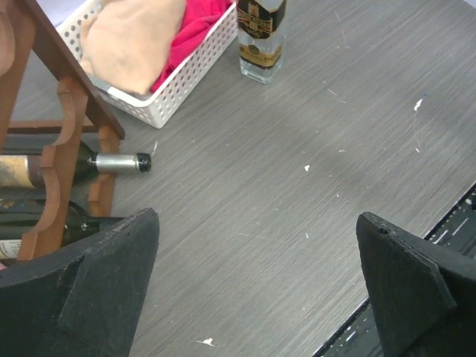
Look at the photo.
Prompt: If a curtain were drawn across the photo starting from the right edge, would the wine bottle at [2, 227] be hidden before the centre is?
Response: No

Prompt: Would the wine bottle at [2, 227] be in the half of this photo touching the neighbouring image if the neighbour went on the left?
Response: Yes

